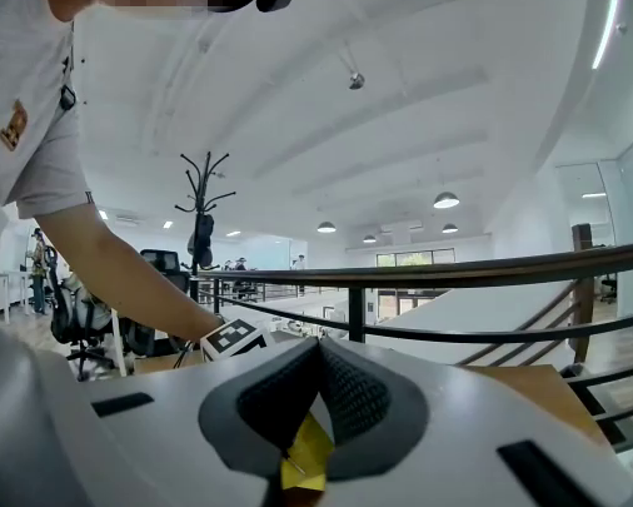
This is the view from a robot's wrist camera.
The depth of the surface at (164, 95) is 2.01 m.
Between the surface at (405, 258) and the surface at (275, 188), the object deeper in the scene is the surface at (405, 258).
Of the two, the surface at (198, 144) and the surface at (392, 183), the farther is the surface at (392, 183).
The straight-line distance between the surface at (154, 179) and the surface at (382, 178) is 6.66 m.
